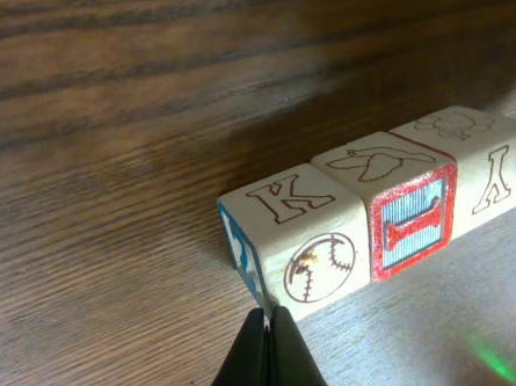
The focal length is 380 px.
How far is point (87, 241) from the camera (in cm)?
9.8
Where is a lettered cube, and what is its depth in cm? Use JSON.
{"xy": [484, 139], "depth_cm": 10.9}
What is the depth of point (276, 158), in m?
0.113
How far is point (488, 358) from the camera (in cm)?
24.2
